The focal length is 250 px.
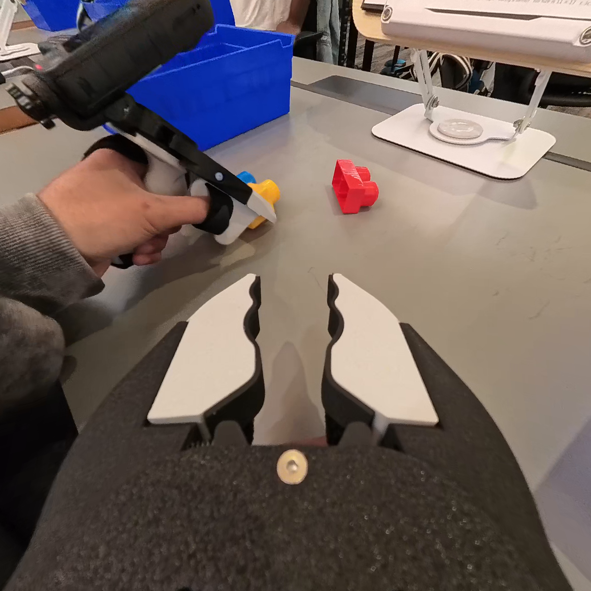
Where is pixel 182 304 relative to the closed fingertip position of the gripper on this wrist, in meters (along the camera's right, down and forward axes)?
(-0.102, 0.018, 0.082)

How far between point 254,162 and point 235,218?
0.619ft

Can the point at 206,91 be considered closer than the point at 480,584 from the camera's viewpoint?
No

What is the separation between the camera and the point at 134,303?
229 mm

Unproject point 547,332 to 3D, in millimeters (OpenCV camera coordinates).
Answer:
(197, 29, 194)

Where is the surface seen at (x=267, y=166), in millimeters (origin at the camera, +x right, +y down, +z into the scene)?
(-40, -189, 362)

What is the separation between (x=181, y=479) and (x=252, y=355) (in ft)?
0.119

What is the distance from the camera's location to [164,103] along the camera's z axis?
0.319m

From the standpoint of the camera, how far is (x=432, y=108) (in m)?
0.419

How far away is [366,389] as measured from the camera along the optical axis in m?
0.069

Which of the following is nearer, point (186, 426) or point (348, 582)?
point (348, 582)

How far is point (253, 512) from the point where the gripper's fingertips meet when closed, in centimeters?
11.1

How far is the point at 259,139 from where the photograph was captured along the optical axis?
413mm

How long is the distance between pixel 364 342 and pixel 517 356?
0.576 ft

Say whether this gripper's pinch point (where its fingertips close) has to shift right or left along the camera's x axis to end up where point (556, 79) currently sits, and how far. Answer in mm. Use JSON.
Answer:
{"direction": "right", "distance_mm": 1206}

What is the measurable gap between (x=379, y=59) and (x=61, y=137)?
3.924 metres

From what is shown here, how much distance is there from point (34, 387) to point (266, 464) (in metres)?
0.212

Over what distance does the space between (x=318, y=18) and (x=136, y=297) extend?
1297 mm

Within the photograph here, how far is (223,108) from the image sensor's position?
376 millimetres

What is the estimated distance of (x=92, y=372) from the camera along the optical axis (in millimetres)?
192

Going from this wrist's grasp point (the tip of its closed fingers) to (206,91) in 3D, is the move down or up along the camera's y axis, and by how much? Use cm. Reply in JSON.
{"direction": "up", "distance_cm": 27.4}

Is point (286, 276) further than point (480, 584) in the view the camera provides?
Yes

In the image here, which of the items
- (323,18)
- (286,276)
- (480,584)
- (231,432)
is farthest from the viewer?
(323,18)

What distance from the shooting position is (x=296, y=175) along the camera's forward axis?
0.344 metres

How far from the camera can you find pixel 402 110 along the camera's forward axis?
17.96 inches

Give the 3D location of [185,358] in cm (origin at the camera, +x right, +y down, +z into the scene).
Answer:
(-3.4, 2.0, 7.8)

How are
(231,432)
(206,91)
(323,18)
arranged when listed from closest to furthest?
(231,432), (206,91), (323,18)
